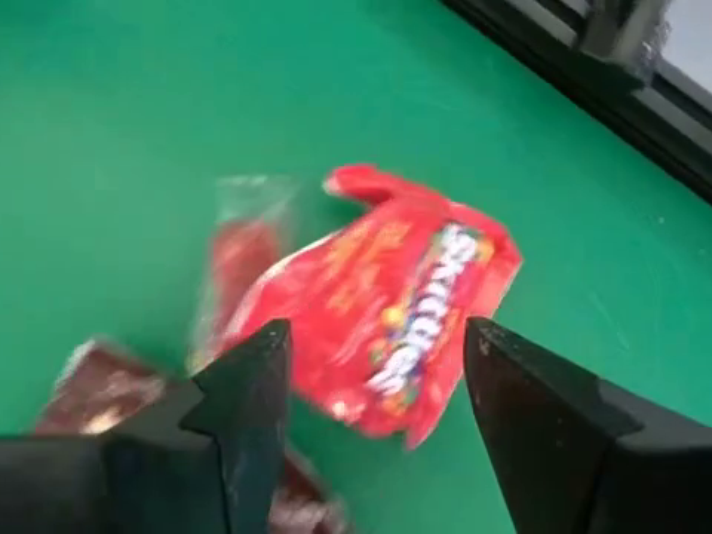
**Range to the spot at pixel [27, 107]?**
roughly 154 millimeters

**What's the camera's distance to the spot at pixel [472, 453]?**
roughly 160 millimeters

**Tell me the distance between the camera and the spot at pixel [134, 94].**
roughly 160 millimeters

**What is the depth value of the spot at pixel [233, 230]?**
roughly 159 millimeters

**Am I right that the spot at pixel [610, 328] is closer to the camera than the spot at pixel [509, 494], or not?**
no

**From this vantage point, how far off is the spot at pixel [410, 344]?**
roughly 143 millimeters

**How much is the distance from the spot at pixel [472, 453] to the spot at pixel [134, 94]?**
roughly 166 millimeters

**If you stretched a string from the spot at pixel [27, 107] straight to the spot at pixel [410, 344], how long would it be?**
roughly 148 millimeters

